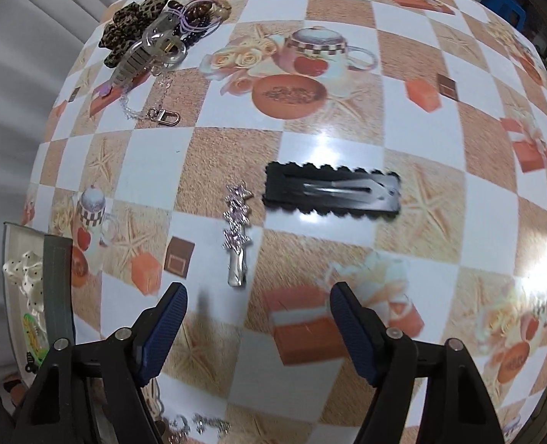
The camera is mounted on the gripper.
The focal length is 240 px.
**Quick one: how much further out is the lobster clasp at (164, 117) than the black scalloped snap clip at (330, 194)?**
The lobster clasp at (164, 117) is farther by 34 millimetres.

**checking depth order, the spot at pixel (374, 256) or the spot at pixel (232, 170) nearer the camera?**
Going with the spot at pixel (374, 256).

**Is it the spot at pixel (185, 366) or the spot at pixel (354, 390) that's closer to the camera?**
I'd say the spot at pixel (354, 390).

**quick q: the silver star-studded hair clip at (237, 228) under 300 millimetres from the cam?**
yes

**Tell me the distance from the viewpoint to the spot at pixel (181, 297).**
Depth: 100 millimetres.

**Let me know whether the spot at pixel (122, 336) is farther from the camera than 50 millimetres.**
yes

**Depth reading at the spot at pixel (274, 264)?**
Depth: 137 millimetres.

